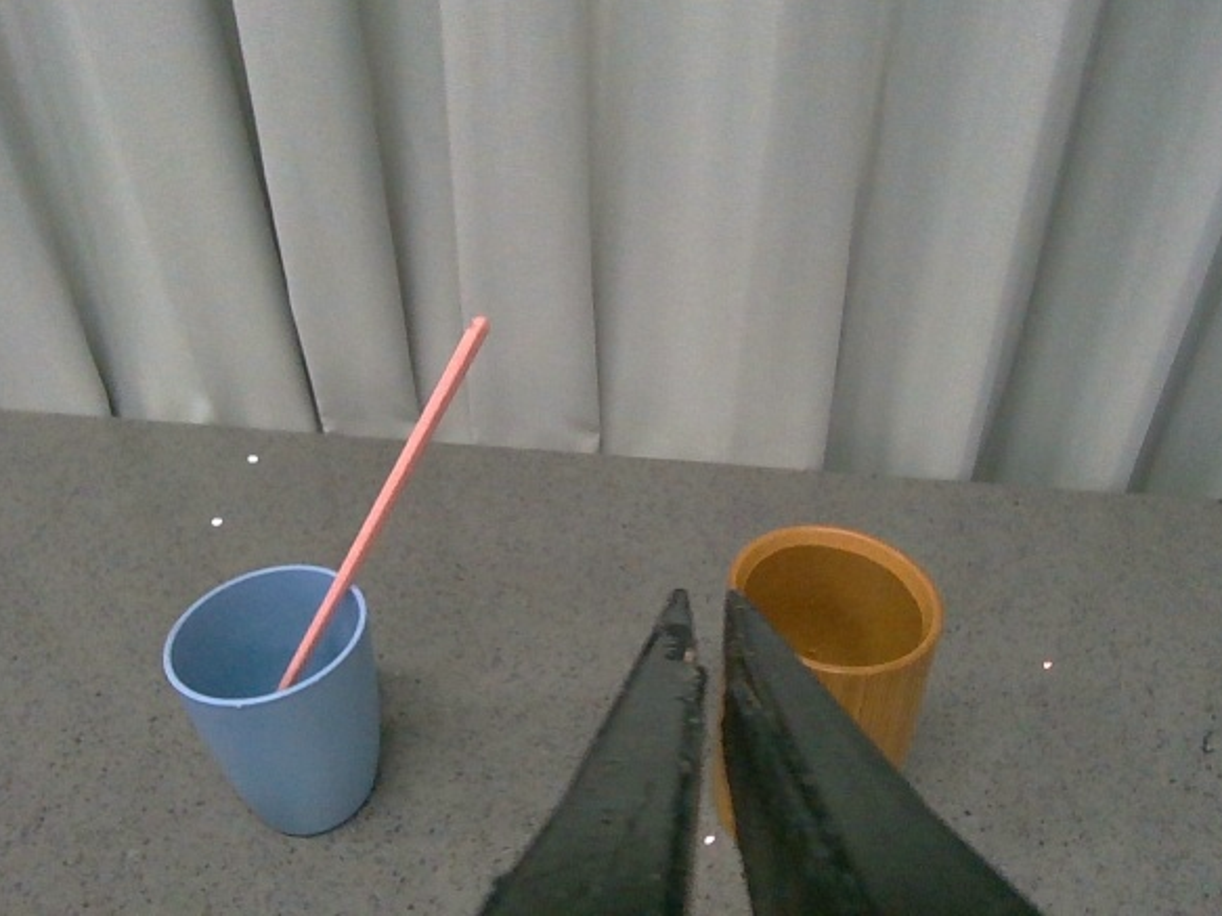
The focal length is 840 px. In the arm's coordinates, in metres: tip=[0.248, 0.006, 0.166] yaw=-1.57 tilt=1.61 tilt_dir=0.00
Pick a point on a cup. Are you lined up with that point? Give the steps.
Cup: pixel (277, 730)
Where the gripper would land, going straight down: (682, 610)
Gap right in the image ~ -0.147 m
Gap up in the image ~ 0.152 m (as if seen from straight overhead; perspective puts the point's pixel below the landing spot)
Image right, in the arm's axes = (cos(yaw), sin(yaw)) = (cos(-1.57), sin(-1.57)) = (0.001, -1.000)
Image up, in the arm's axes = (-sin(yaw), cos(yaw)) = (1.000, 0.001)
Move = gap right * image right + gap up * image up = -0.147 * (0.001, -1.000) + 0.152 * (1.000, 0.001) = (0.152, 0.147) m
New position = tip + move = (0.248, 0.006) + (0.152, 0.147) = (0.400, 0.153) m
Length of the move = sqrt(0.152**2 + 0.147**2) = 0.211 m
Lined up (within 0.02 m)? 0.211 >= 0.02, so no
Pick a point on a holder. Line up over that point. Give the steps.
Holder: pixel (837, 634)
Where the gripper would land, going straight down: (682, 610)
Gap right in the image ~ 0.084 m
Gap up in the image ~ 0.209 m (as if seen from straight overhead; perspective puts the point's pixel below the landing spot)
Image right, in the arm's axes = (cos(yaw), sin(yaw)) = (cos(-1.57), sin(-1.57)) = (0.001, -1.000)
Image up, in the arm's axes = (-sin(yaw), cos(yaw)) = (1.000, 0.001)
Move = gap right * image right + gap up * image up = 0.084 * (0.001, -1.000) + 0.209 * (1.000, 0.001) = (0.209, -0.084) m
New position = tip + move = (0.248, 0.006) + (0.209, -0.084) = (0.457, -0.078) m
Length of the move = sqrt(0.209**2 + (-0.084)**2) = 0.225 m
Lined up before moving (within 0.02 m)? 0.225 >= 0.02, so no
